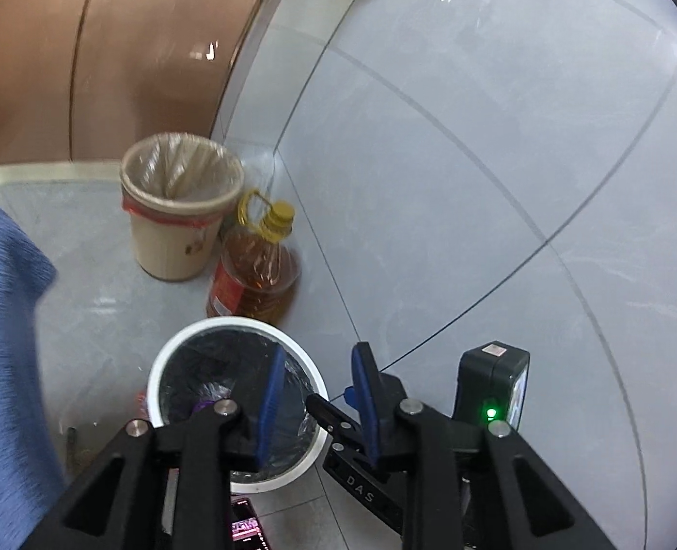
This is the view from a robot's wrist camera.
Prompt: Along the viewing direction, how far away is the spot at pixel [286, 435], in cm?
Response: 39.9cm

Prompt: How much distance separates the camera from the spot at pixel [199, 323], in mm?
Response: 367mm

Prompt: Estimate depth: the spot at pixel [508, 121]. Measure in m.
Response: 0.240m

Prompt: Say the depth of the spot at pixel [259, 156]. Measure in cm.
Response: 66.1cm

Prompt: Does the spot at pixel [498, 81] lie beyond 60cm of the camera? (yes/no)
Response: no

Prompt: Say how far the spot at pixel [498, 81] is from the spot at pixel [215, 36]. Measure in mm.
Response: 665mm

